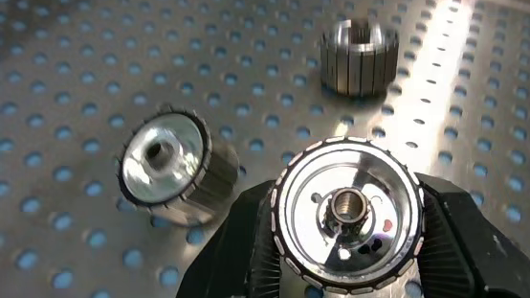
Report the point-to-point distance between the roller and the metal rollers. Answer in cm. Looks like 6.4 cm.
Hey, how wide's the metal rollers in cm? Around 3.6 cm across.
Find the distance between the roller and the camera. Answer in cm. Around 12.8 cm.
